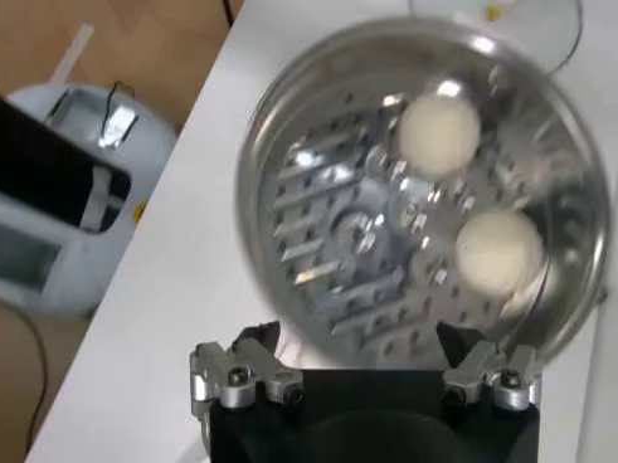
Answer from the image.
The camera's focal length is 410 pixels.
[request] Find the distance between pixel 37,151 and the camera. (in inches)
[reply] About 34.1 inches from the camera.
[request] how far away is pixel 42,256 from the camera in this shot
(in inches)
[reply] Its depth is about 39.0 inches.
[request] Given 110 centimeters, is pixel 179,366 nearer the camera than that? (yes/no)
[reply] Yes.
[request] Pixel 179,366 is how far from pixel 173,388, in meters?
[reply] ~0.024 meters
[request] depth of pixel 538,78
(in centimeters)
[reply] Estimated at 33.3 centimeters.
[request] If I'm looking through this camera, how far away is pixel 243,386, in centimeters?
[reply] I'd estimate 14.4 centimeters.
